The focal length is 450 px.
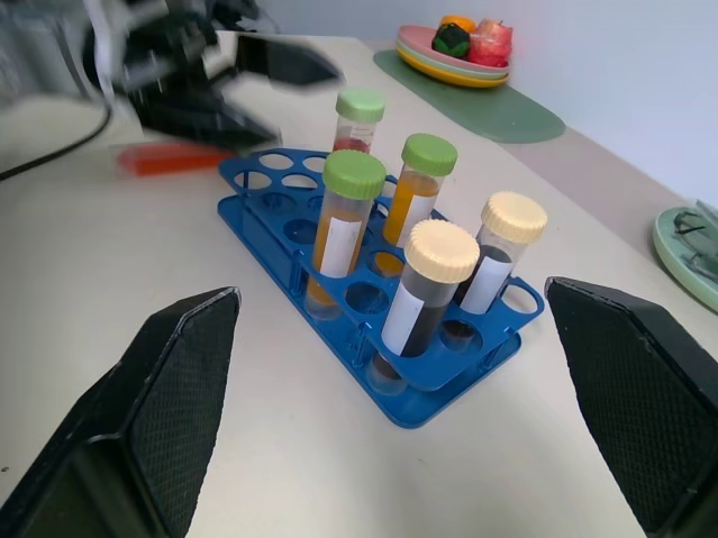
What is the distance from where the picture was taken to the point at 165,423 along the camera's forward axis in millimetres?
64

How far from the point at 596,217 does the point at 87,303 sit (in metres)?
0.497

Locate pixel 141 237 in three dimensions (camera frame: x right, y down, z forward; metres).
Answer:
(-0.163, -0.024, 0.327)

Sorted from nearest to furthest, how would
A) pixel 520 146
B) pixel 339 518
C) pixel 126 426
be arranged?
pixel 126 426 < pixel 339 518 < pixel 520 146

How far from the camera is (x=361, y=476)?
236 mm

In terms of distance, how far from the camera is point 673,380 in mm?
64

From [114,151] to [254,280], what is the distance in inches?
7.87

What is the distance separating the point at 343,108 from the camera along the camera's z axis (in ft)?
0.996

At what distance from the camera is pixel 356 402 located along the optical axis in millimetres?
268

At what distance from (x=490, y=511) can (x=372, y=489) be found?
6.5cm

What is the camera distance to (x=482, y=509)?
23.5cm

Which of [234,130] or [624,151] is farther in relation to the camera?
[624,151]

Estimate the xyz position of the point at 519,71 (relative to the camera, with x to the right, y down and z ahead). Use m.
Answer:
(0.272, -0.335, 0.746)

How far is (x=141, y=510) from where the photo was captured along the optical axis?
0.060 meters

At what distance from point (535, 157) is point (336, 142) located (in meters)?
0.360

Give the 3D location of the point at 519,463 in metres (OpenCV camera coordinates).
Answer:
(0.094, 0.114, 0.259)

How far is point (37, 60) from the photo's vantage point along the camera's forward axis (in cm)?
25.5

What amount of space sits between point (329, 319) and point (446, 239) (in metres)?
0.123

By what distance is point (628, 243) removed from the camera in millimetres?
472

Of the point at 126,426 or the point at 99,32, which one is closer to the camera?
the point at 126,426

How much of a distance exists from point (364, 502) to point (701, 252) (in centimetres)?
43.8

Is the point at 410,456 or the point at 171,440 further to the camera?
the point at 410,456

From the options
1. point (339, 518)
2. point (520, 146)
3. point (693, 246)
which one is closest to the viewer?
point (339, 518)
